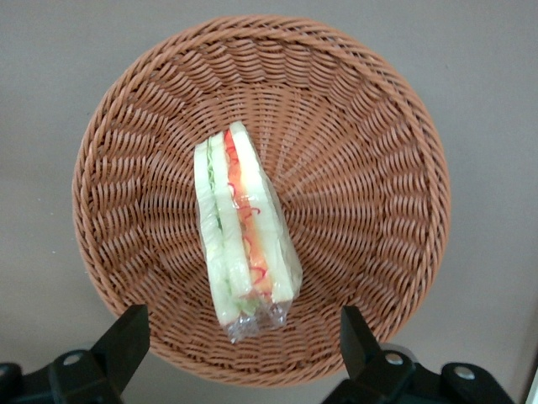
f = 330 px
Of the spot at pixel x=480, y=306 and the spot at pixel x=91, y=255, the spot at pixel x=480, y=306 is lower.
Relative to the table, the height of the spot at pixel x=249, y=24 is six centimetres.
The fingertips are fifteen centimetres off the table.
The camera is thirty centimetres above the table.
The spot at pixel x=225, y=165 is six centimetres above the table.
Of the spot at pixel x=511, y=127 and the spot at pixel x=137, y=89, the spot at pixel x=137, y=89 is higher.
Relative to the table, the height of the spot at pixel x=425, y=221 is five centimetres.
